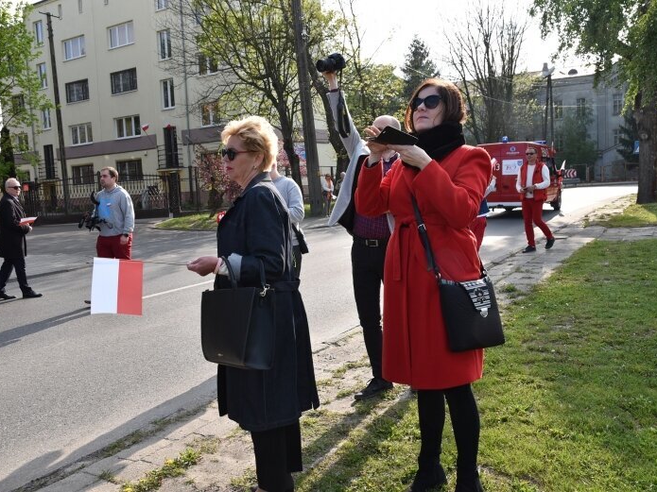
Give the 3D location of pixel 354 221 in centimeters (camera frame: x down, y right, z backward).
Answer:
(-18, 18, -424)

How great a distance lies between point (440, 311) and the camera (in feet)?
8.65

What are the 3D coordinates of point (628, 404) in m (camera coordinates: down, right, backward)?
(0.99, 1.86, -3.72)

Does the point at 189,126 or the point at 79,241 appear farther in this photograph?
the point at 189,126

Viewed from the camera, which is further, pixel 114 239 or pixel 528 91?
pixel 528 91

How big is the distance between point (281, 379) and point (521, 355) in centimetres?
284

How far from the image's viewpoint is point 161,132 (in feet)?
126

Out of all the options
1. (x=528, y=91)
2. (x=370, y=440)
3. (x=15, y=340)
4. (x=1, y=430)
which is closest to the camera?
(x=370, y=440)

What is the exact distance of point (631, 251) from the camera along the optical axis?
9844mm

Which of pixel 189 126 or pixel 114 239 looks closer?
pixel 114 239

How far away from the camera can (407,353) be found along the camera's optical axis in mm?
2732

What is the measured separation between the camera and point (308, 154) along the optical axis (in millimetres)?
22409

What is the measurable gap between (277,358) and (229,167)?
93 cm

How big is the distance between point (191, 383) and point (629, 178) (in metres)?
55.5

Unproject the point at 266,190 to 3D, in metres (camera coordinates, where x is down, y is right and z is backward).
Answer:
(-0.25, -0.28, -2.61)

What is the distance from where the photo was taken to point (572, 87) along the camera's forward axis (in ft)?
216

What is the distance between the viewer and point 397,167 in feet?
9.85

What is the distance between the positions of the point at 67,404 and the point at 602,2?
56.5ft

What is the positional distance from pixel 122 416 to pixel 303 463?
5.66 feet

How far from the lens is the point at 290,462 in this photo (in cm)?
295

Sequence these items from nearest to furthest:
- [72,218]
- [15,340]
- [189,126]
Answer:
1. [15,340]
2. [72,218]
3. [189,126]

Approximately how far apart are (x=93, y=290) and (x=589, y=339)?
13.4ft

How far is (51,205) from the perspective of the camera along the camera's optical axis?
35.0 metres
